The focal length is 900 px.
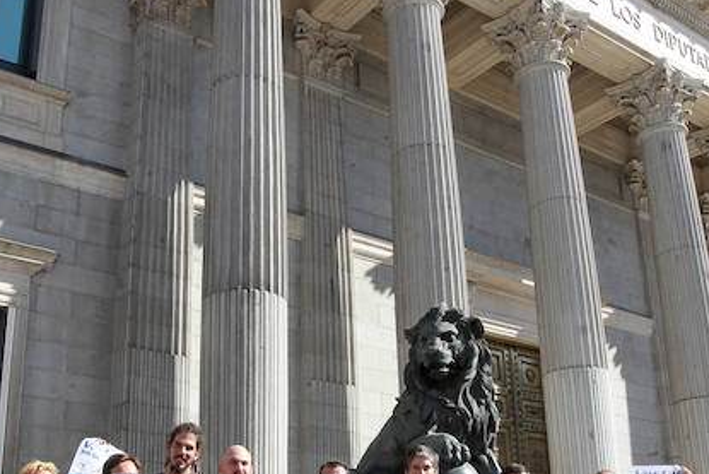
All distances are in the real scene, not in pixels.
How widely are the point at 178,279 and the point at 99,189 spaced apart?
2068 millimetres

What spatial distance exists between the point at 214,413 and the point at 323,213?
277 inches

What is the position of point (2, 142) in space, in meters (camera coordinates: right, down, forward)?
(-5.48, -1.45, 13.87)

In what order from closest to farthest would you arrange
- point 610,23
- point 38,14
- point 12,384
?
point 12,384
point 38,14
point 610,23

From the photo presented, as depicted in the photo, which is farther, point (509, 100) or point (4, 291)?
point (509, 100)

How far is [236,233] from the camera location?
12185mm

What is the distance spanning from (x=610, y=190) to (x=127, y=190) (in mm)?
14657

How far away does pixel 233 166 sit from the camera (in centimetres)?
1269

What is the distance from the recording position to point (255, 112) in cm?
1311

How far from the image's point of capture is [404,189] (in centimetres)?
1470

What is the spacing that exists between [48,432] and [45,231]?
3.16 m

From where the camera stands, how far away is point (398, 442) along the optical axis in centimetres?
758

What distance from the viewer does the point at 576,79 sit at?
2301cm

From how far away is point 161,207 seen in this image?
48.8 feet

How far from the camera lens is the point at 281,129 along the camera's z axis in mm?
13327

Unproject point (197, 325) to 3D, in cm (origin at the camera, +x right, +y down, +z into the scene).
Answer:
(-258, 146, 1448)

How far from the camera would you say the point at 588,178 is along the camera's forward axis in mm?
24509

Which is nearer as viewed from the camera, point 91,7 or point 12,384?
point 12,384

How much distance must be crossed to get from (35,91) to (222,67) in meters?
3.45

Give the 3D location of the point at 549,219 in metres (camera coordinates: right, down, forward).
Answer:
(3.53, -0.27, 16.74)

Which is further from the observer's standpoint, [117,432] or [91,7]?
[91,7]

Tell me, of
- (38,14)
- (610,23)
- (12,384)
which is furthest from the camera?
(610,23)

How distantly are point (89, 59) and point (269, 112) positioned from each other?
14.0ft
